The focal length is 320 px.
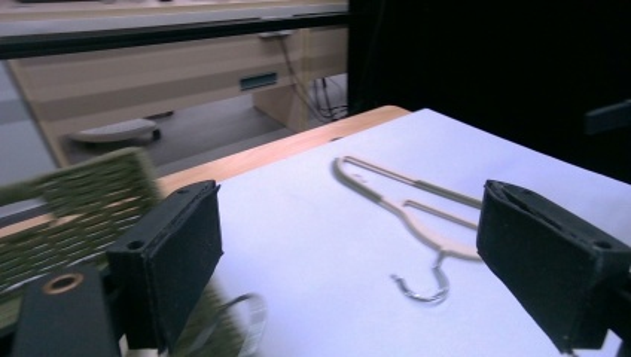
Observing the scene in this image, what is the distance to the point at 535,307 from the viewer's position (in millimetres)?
76

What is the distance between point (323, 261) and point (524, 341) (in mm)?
205

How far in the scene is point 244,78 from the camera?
1.558m

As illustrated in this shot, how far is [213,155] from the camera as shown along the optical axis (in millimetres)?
1700

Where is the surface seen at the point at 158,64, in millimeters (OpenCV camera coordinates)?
(-641, -464, 1306)

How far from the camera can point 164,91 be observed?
53.98 inches

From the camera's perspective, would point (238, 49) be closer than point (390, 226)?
No

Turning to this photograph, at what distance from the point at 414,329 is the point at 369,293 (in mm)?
53

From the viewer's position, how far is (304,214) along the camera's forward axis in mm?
432

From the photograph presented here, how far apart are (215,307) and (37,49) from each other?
99.1cm

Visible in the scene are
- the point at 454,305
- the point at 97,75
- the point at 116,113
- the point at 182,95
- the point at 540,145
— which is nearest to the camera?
the point at 454,305

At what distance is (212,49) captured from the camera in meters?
1.397

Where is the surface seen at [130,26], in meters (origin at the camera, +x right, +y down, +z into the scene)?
(-0.669, -0.551, 1.154)

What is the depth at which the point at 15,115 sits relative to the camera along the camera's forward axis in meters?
1.068

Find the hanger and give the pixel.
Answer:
(405,204)

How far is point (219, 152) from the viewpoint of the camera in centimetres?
173.0

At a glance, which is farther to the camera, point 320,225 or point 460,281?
point 320,225

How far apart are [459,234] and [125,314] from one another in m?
0.411
